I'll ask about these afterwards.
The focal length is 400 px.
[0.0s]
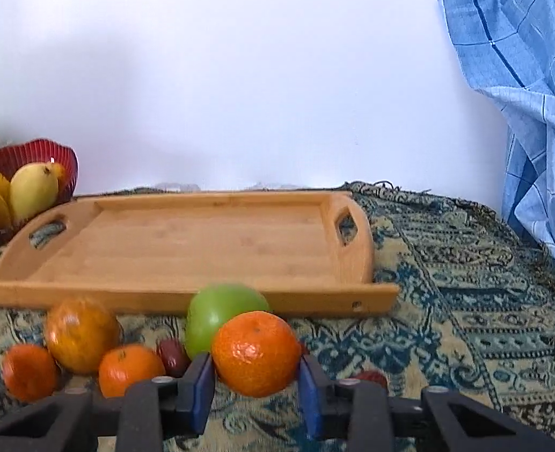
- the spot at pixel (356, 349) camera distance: 26.2 cm
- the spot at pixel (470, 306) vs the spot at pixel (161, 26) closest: the spot at pixel (470, 306)
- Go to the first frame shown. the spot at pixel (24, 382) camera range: 20.0 cm
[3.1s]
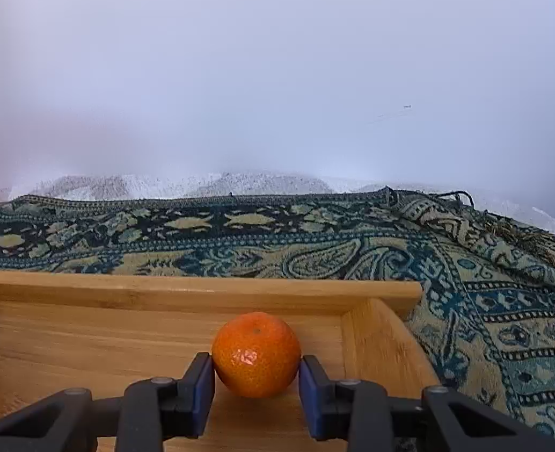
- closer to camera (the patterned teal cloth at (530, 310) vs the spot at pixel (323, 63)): the patterned teal cloth at (530, 310)
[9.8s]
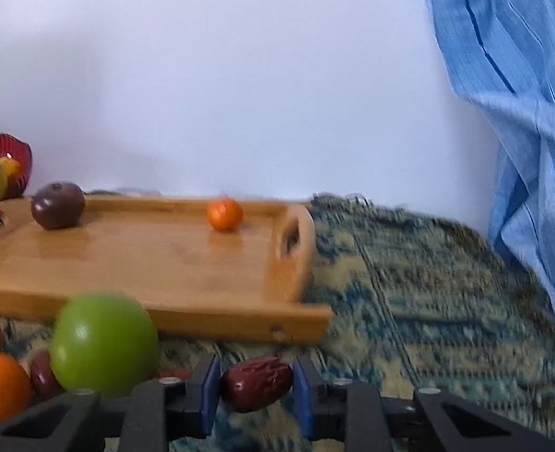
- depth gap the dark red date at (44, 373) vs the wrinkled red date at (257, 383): 5.2 cm
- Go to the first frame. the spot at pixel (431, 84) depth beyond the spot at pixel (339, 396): 56.0 cm
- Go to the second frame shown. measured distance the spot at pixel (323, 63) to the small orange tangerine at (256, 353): 29.0 cm
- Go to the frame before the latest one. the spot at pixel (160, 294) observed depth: 20.5 cm
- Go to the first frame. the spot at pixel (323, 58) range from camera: 65.4 cm
